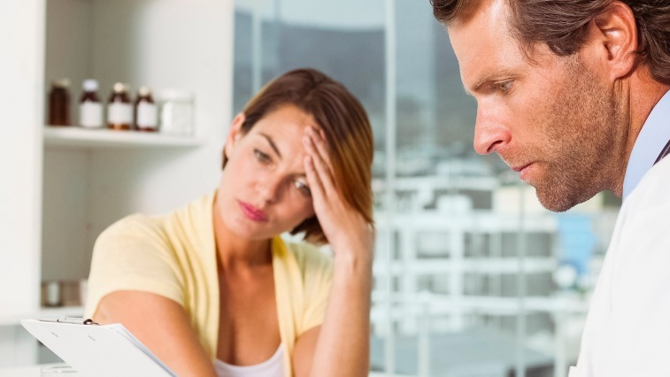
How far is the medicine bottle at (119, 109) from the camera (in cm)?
198.8
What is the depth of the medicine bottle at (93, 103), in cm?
195.4
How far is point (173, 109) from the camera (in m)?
2.047
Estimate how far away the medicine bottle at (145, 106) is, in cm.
201.0
